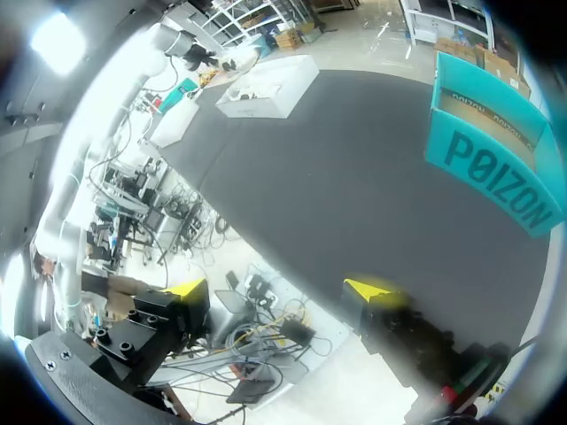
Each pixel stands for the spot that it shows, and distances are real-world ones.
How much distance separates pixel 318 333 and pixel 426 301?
829mm

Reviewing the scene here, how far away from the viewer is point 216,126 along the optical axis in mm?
831

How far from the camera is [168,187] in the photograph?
101.34 inches

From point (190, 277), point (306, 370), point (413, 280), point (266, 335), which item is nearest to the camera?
point (413, 280)

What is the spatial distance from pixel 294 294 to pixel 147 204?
2.169 metres

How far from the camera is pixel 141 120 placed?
2.998m

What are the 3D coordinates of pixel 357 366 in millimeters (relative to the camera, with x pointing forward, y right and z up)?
(741, 463, -879)

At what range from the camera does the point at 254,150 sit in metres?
0.602

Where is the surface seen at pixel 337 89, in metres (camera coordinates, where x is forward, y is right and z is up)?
(0.503, 0.203, 0.420)

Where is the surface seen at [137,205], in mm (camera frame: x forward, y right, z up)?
(1763, -1653, 104)

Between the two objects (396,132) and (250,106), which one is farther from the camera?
(250,106)

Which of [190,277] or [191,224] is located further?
[191,224]

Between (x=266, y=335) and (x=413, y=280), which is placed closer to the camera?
(x=413, y=280)

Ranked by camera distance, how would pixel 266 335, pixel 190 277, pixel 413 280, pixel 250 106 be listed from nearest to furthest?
pixel 413 280, pixel 250 106, pixel 266 335, pixel 190 277

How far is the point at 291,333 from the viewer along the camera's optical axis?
3.087 feet

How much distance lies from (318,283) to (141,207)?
2.246 meters

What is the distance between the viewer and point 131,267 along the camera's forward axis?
2958 millimetres

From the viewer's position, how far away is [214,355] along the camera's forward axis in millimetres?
776

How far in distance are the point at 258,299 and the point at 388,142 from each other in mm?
1104

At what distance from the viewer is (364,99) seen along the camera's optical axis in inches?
17.30

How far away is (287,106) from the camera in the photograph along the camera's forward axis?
550mm

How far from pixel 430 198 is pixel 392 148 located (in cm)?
15.1

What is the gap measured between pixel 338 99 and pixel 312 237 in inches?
17.29
